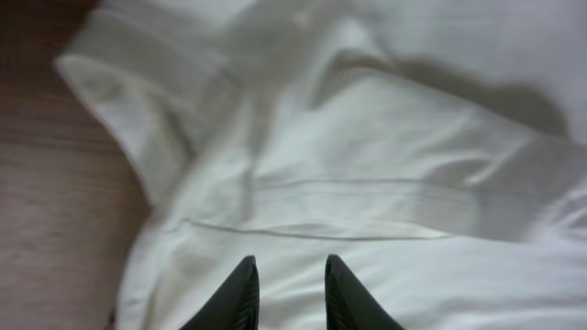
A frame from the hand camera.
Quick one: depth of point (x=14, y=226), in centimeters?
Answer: 13.3
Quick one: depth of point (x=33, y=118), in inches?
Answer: 4.5
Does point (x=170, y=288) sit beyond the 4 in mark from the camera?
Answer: Yes.
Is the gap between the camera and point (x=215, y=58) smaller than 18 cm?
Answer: Yes.
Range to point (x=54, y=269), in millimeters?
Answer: 146
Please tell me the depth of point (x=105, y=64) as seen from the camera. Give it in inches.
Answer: 4.3
